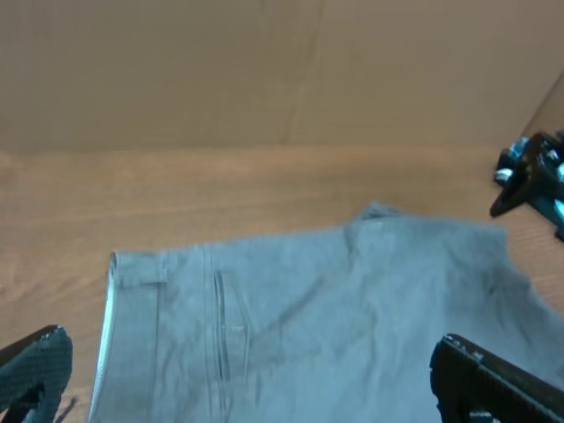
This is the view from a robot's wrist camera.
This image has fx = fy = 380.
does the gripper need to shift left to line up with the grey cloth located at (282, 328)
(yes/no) No.
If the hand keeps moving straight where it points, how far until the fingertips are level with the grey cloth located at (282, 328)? The grey cloth located at (282, 328): 22.3 cm.
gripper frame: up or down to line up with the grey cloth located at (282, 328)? You'd move down.
